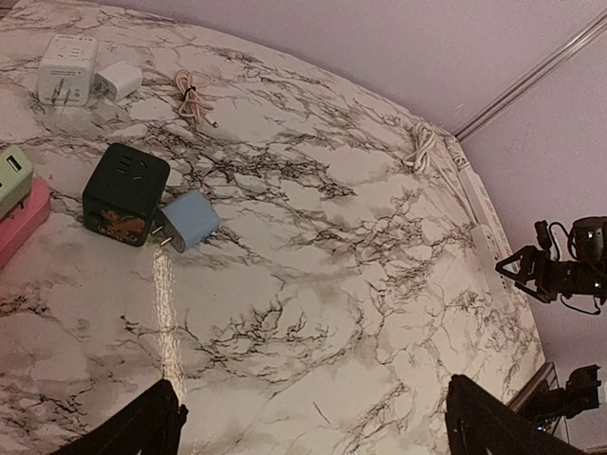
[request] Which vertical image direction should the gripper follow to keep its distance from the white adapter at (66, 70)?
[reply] down
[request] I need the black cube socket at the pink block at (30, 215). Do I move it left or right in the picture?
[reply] left
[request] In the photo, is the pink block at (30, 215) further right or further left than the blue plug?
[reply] left
